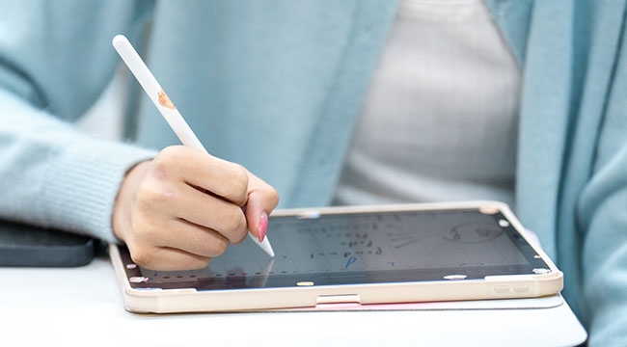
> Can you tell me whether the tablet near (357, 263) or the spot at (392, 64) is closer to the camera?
tablet near (357, 263)
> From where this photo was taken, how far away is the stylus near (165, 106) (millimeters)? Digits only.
623
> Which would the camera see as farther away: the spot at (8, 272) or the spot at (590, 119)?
spot at (590, 119)
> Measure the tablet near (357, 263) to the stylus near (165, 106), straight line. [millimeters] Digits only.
144
